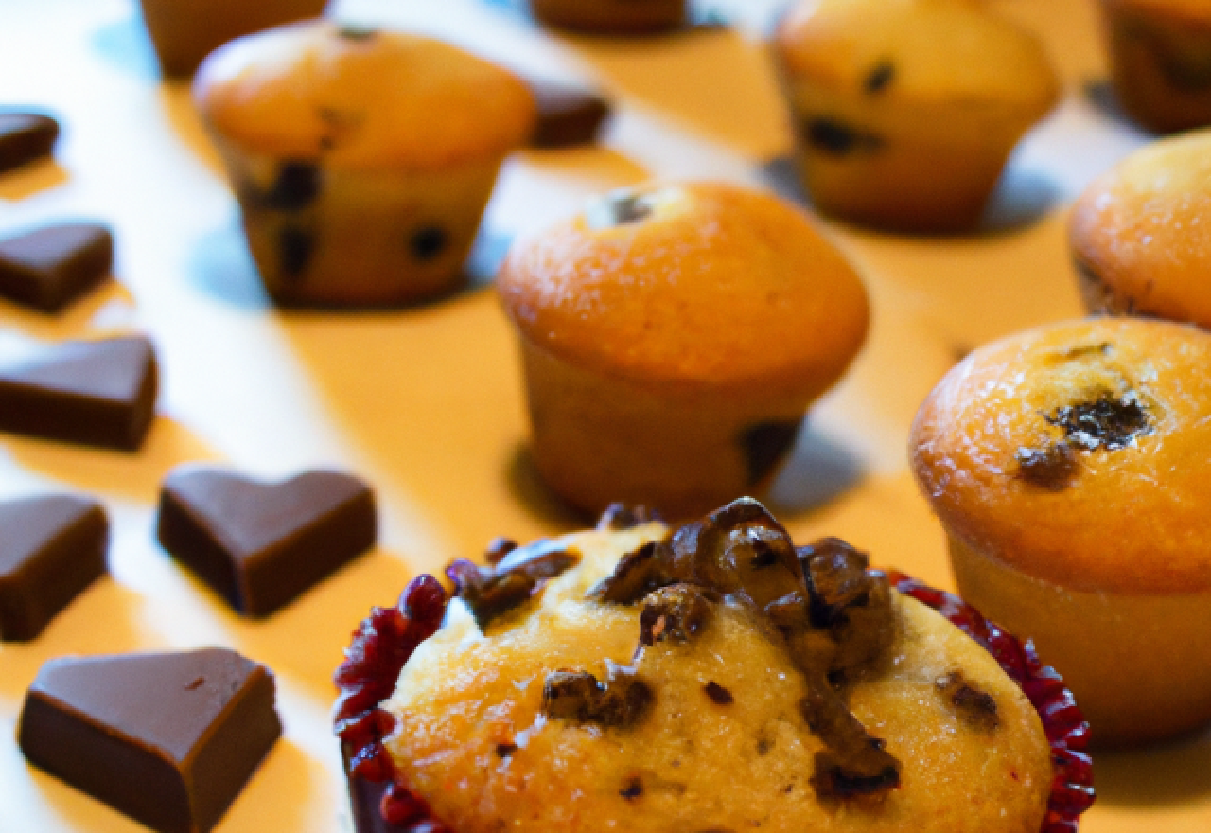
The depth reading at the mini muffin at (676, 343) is 9 in.
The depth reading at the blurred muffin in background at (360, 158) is 11 in.
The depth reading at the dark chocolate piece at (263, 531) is 9 in.
